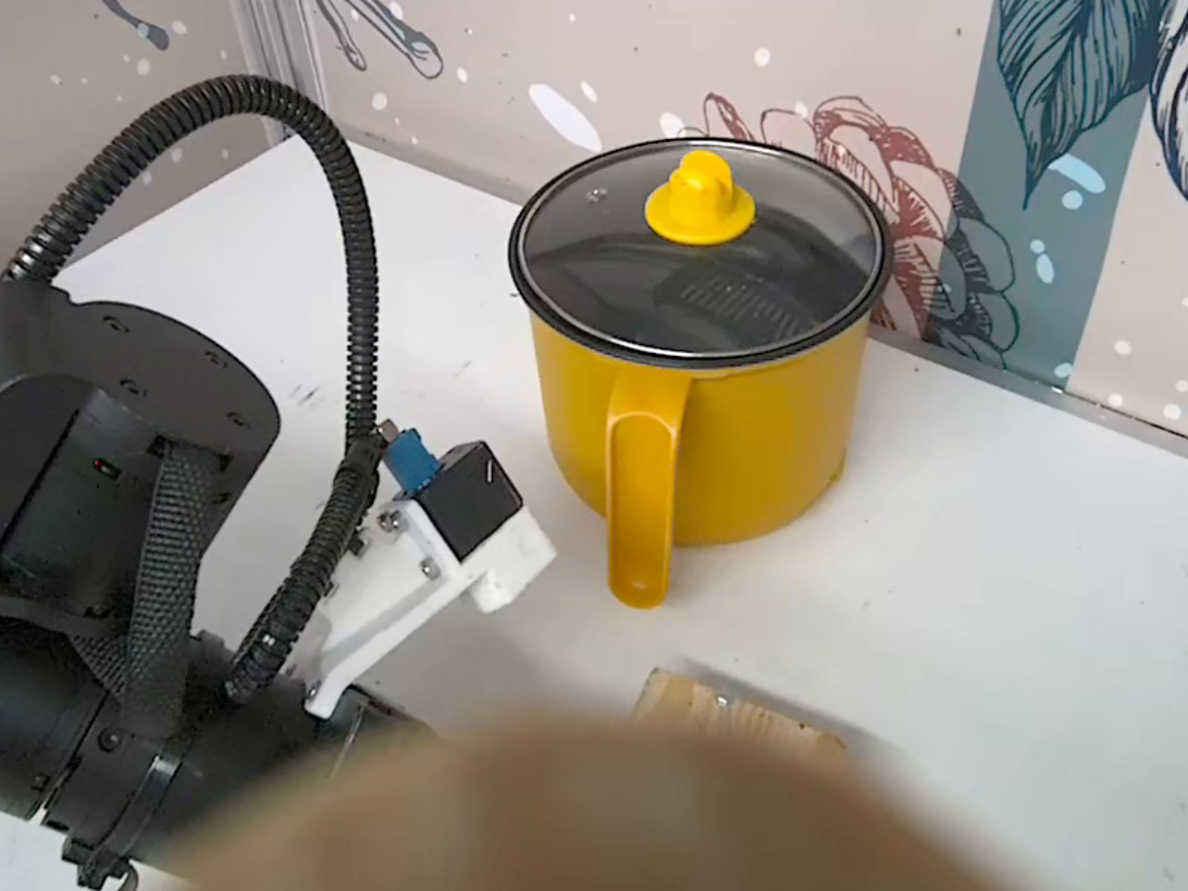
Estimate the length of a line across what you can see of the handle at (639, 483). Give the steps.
Physical size ≈ 9.8 cm
Edges: (626, 601), (652, 368)
Apparent size = √((652 - 626)² + (601 - 368)²) = 234 px
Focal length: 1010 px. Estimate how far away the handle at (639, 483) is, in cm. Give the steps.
Distance from the camera = focal length · physical size / apparent size = 1010 · 9.8 / 234 = 42.3 cm
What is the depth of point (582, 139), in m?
0.714
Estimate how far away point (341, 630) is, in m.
0.313
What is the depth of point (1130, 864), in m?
0.379
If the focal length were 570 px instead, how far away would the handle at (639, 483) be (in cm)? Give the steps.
Distance from the camera = focal length · physical size / apparent size = 570 · 9.8 / 234 = 23.9 cm
